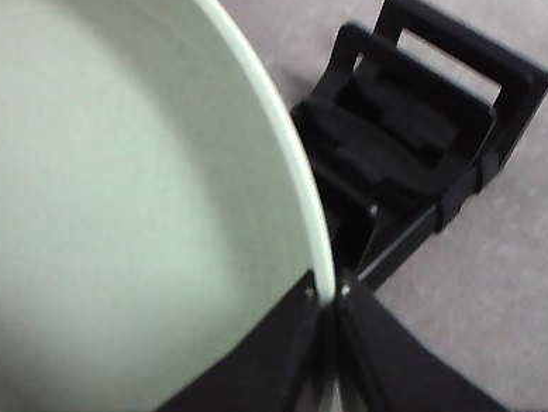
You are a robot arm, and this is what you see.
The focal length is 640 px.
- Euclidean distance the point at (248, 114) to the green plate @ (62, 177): 5.9 cm
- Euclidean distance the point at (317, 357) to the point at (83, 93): 8.8 cm
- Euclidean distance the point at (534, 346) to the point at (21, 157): 26.6 cm
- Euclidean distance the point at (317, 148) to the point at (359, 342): 29.7 cm
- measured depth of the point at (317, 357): 11.6 cm
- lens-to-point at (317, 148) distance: 39.0 cm
